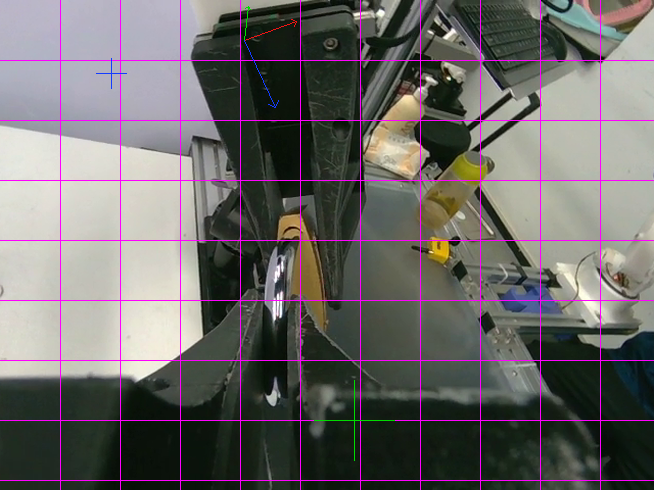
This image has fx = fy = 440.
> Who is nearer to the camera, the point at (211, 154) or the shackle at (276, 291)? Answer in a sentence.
From the camera's viewpoint, the closer of the point at (211, 154) and the shackle at (276, 291) is the shackle at (276, 291).
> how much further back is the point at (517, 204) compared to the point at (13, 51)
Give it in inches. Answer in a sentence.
The point at (517, 204) is more remote from the camera than the point at (13, 51) by 82 inches.
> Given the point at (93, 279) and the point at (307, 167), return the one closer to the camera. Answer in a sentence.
Between the point at (93, 279) and the point at (307, 167), the lens is nearest to the point at (307, 167).
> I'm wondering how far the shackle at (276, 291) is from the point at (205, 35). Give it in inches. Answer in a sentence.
Going straight from the point at (205, 35) to the shackle at (276, 291) covers 5 inches.
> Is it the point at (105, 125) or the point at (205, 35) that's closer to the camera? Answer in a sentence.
Of the two, the point at (105, 125) and the point at (205, 35), the one nearest the camera is the point at (205, 35).
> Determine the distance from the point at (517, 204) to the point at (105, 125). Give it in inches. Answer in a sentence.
Taking depth into account, the point at (517, 204) and the point at (105, 125) are 97 inches apart.
